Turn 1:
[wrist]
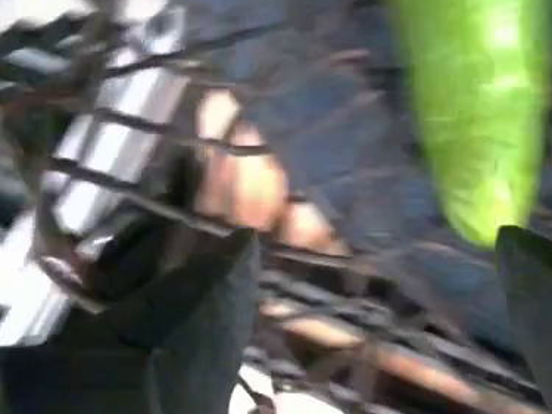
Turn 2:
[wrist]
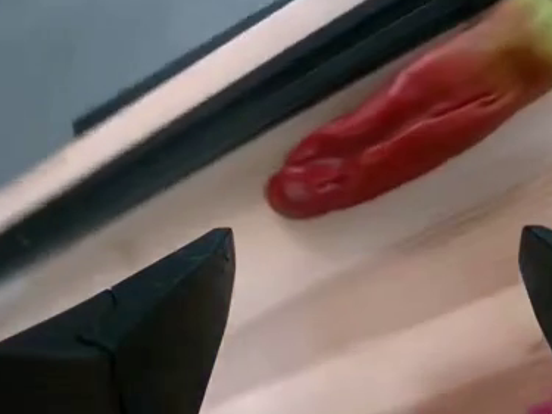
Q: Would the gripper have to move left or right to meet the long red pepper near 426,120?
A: right
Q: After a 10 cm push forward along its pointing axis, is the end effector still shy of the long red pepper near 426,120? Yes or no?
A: no
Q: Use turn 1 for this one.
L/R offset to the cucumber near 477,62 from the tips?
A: right: 2.9 cm
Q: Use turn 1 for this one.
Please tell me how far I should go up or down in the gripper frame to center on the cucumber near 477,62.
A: up: 3.5 cm
